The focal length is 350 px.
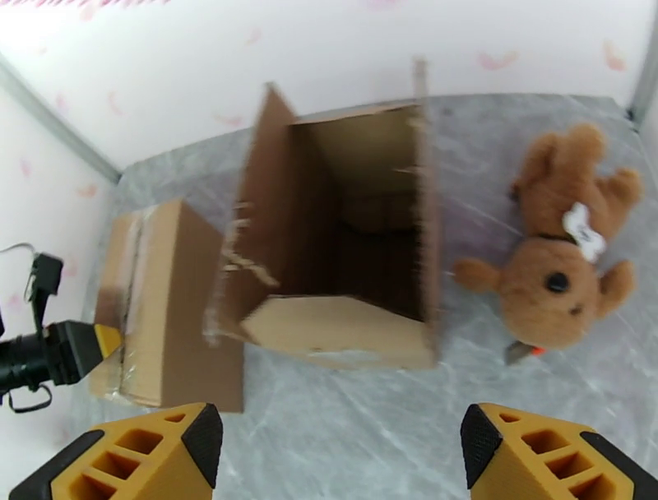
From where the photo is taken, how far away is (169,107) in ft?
1.862

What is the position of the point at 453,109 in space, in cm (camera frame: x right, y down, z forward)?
(18.2, -22.6, 50.2)

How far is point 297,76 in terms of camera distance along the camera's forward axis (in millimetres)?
511

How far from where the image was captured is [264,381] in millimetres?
416

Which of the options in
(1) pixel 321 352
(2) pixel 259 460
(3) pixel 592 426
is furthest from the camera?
(2) pixel 259 460

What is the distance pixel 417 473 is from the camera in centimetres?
31.8

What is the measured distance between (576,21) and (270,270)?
1.776 ft

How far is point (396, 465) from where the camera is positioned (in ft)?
1.078

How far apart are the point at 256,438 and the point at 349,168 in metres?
0.357

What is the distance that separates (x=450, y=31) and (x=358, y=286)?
1.265 feet

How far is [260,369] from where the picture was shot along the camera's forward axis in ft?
1.392

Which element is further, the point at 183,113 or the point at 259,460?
the point at 183,113

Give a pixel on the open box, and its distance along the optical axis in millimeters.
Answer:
(346, 247), 450 millimeters

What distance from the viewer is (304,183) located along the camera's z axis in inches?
13.64

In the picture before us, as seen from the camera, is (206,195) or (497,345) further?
(206,195)

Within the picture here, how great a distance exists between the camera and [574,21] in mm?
321

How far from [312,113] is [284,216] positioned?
35.3cm

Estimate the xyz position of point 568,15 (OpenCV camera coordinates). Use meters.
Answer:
(0.334, -0.344, 0.316)
